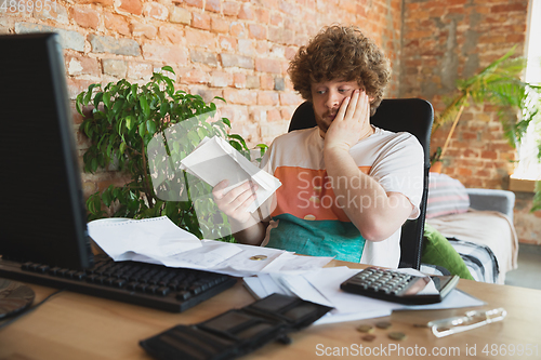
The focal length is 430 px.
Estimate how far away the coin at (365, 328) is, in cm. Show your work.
Edge pixels: (355, 328), (373, 328)
Real size ~ 2.5 cm
Size in pixels = 373 - 355 = 18 px
Distance = focal length * real size / size in pixels = 430 * 2.5 / 18 = 59.7 cm
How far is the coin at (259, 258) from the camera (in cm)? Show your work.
Edge pixels: (249, 257), (267, 257)
Real size ~ 3.8 cm
Size in pixels = 267 - 249 = 18 px
Distance = focal length * real size / size in pixels = 430 * 3.8 / 18 = 90.8 cm
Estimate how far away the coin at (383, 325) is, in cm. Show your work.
Edge pixels: (374, 325), (391, 325)
Real size ~ 2.4 cm
Size in pixels = 391 - 374 = 17 px
Distance = focal length * real size / size in pixels = 430 * 2.4 / 17 = 60.7 cm
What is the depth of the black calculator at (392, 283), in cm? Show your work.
Edge pixels: (344, 280), (449, 292)
Real size ~ 17.6 cm
Size in pixels = sqrt((449 - 344)**2 + (292 - 280)**2) = 106 px
Distance = focal length * real size / size in pixels = 430 * 17.6 / 106 = 71.4 cm
